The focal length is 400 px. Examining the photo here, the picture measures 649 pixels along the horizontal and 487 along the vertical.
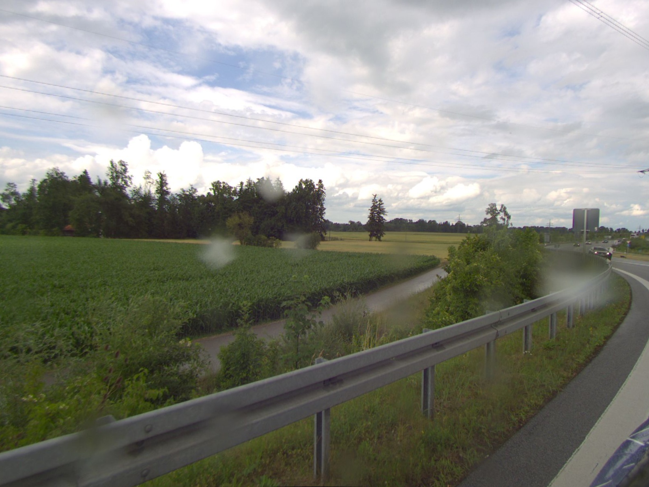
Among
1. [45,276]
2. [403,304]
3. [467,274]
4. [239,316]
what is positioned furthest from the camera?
[45,276]

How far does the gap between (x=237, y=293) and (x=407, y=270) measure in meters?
28.7

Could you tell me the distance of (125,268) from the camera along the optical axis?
3993cm

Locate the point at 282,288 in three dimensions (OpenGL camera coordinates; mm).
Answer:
(-3009, -3097, -28748)

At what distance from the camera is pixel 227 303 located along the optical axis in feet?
78.6

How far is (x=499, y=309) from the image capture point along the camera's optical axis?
11.9 m

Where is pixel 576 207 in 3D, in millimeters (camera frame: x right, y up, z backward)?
(9590, 1328, -15513)

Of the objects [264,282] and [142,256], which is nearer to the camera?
[264,282]

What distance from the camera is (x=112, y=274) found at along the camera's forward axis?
35.1 m

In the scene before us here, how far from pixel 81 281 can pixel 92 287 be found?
254 cm

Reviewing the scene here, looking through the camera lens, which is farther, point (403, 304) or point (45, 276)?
point (45, 276)

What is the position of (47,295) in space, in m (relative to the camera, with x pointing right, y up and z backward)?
(-17.31, -3.11, -24.82)

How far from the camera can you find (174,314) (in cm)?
2125

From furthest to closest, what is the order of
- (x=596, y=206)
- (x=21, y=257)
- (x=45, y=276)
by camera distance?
(x=21, y=257) → (x=45, y=276) → (x=596, y=206)

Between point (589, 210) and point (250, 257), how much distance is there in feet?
155

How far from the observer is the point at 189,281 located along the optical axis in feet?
103

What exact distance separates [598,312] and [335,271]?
3005 cm

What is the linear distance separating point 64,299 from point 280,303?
12657mm

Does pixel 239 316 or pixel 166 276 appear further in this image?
pixel 166 276

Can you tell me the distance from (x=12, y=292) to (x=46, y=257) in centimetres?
2882

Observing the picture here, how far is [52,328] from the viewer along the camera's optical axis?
58.7 ft

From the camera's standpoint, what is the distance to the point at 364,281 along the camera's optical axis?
37.2 metres

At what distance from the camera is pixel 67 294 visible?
2542 centimetres
